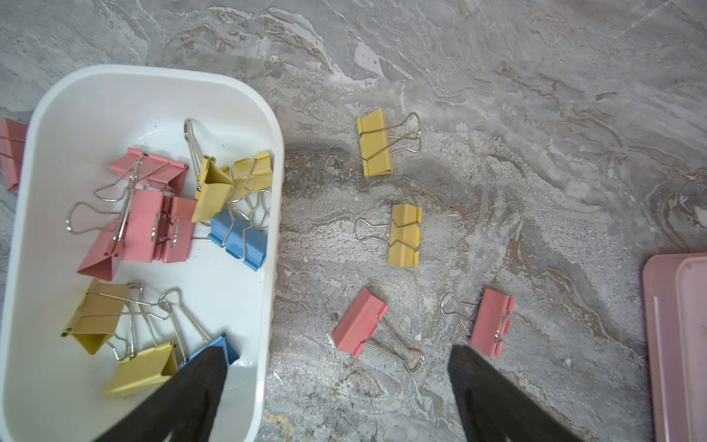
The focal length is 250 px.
If the yellow binder clip located at (374, 140) had been mistakenly moved to exactly where the pink clip located at (165, 171) is, which way would it need to go back in the image, right or left? Answer in JSON. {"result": "right"}
If a spotlight sweeping sideways lit the pink clip located at (165, 171) first and then the yellow binder clip located at (374, 140), which way was it moving, right or left? Answer in JSON. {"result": "right"}
